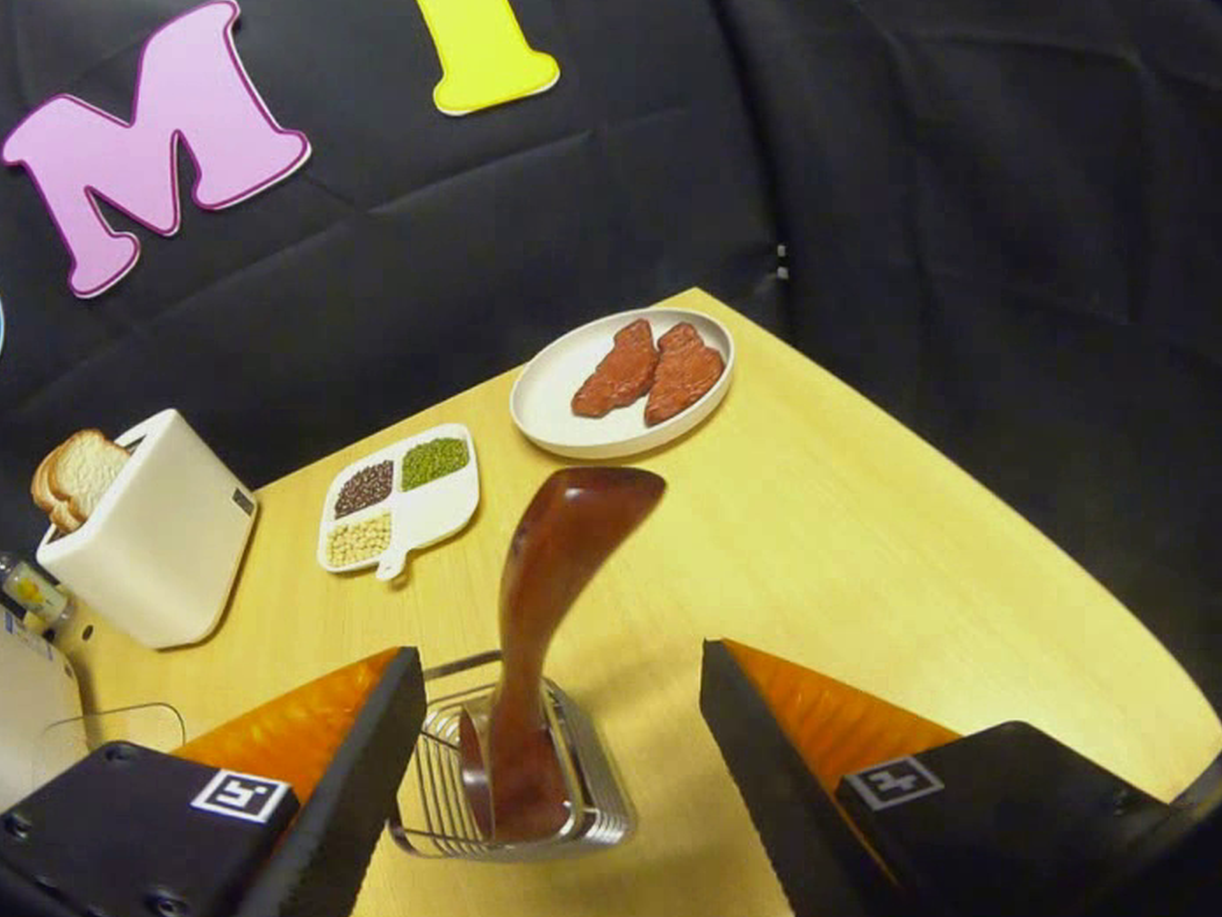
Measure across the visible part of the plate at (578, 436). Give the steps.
Physical size ≈ 20.1 cm
Opposite edges: (515, 420), (735, 347)
Apparent size = √((735 − 515)² + (420 − 347)²) = 232 px
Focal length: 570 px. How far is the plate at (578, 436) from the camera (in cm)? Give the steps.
Distance = focal length × physical size / apparent size = 570 × 20.1 / 232 = 49.4 cm
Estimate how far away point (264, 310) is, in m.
0.623
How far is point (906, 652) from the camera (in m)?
0.216
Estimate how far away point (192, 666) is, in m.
0.383
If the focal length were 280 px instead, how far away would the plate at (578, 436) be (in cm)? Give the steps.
Distance = focal length × physical size / apparent size = 280 × 20.1 / 232 = 24.3 cm
